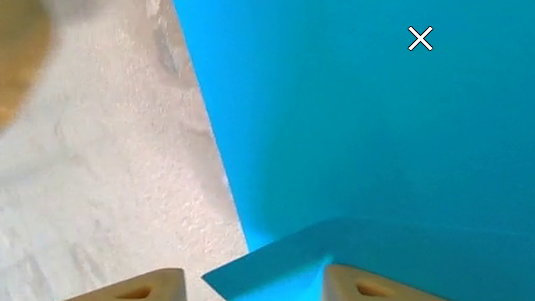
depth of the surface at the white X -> 6.4 cm
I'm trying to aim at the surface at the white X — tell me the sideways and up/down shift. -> Right: 2.1 cm, up: 5.2 cm
